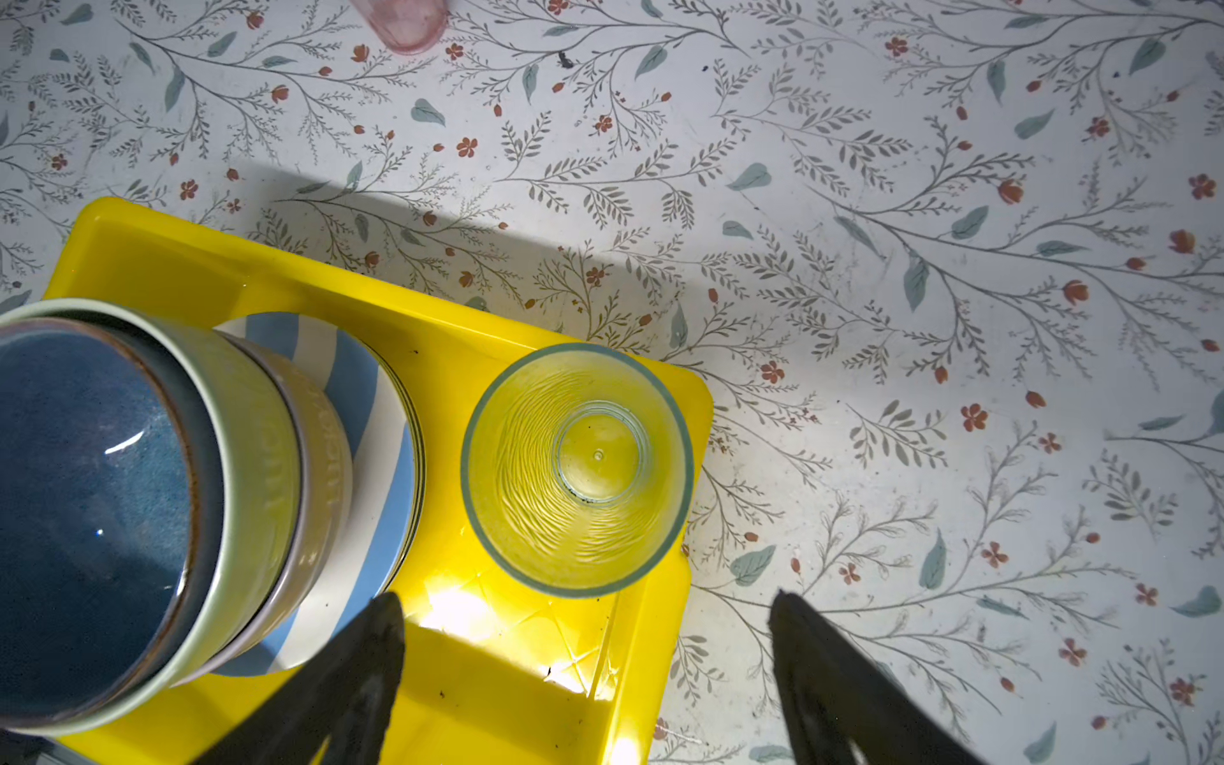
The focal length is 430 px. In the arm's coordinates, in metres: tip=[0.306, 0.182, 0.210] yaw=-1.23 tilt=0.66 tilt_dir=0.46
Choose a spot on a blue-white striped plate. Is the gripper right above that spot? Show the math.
Blue-white striped plate: at (329, 354)
Where the gripper would land: (612, 512)
Gap right in the picture ≈ -0.177 m
Gap up in the picture ≈ 0.094 m
Picture right, in the arm's axes = (cos(yaw), sin(yaw)) = (cos(-1.23), sin(-1.23)) = (0.334, -0.942)
Picture up, in the arm's axes = (-sin(yaw), cos(yaw)) = (0.942, 0.334)
Move = gap right × picture right + gap up × picture up = -0.177 × (0.334, -0.942) + 0.094 × (0.942, 0.334) = (0.029, 0.198) m
New position = tip + move = (0.306, 0.182) + (0.029, 0.198) = (0.335, 0.380) m
Length of the move = √(0.029² + 0.198²) = 0.200 m
Lined up (within 0.02 m)? 0.200 ≥ 0.02, so no
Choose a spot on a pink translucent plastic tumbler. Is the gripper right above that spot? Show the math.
Pink translucent plastic tumbler: at (410, 25)
Where the gripper would land: (612, 512)
Gap right in the picture ≈ -0.150 m
Gap up in the picture ≈ 0.342 m
Picture right, in the arm's axes = (cos(yaw), sin(yaw)) = (cos(-1.23), sin(-1.23)) = (0.334, -0.942)
Picture up, in the arm's axes = (-sin(yaw), cos(yaw)) = (0.942, 0.334)
Move = gap right × picture right + gap up × picture up = -0.150 × (0.334, -0.942) + 0.342 × (0.942, 0.334) = (0.272, 0.256) m
New position = tip + move = (0.306, 0.182) + (0.272, 0.256) = (0.578, 0.438) m
Length of the move = √(0.272² + 0.256²) = 0.374 m
Lined up (within 0.02 m)? 0.374 ≥ 0.02, so no
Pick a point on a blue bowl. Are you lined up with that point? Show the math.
Blue bowl: at (112, 500)
Where the gripper would land: (612, 512)
Gap right in the picture ≈ -0.250 m
Gap up in the picture ≈ 0.014 m
Picture right, in the arm's axes = (cos(yaw), sin(yaw)) = (cos(-1.23), sin(-1.23)) = (0.334, -0.942)
Picture up, in the arm's axes = (-sin(yaw), cos(yaw)) = (0.942, 0.334)
Move = gap right × picture right + gap up × picture up = -0.250 × (0.334, -0.942) + 0.014 × (0.942, 0.334) = (-0.070, 0.240) m
New position = tip + move = (0.306, 0.182) + (-0.070, 0.240) = (0.236, 0.422) m
Length of the move = √((-0.070)² + 0.240²) = 0.250 m
Lined up (within 0.02 m)? 0.250 ≥ 0.02, so no
